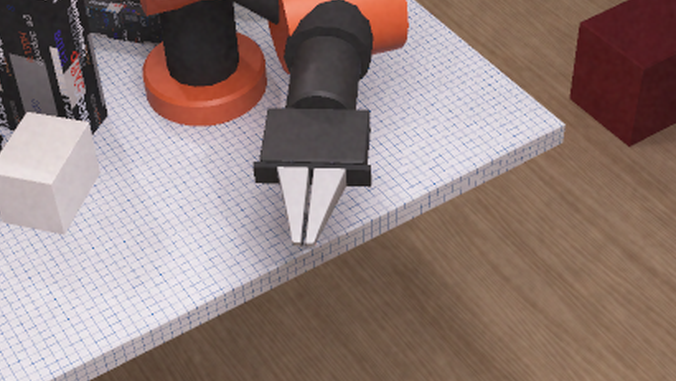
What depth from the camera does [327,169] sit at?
104.7cm

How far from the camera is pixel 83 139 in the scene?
1.250 meters

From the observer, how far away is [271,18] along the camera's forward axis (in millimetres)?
1178

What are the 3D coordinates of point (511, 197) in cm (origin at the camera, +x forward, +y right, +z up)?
(256.1, 34.4, -1.4)

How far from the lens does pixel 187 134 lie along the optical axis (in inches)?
52.95

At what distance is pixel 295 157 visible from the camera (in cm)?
105.4

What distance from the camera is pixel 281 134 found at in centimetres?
107.2

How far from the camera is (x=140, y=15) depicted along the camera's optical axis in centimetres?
142.8

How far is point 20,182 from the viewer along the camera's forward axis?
3.953ft

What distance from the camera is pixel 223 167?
1.307 m

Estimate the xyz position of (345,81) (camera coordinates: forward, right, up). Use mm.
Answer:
(1098, 6, 94)
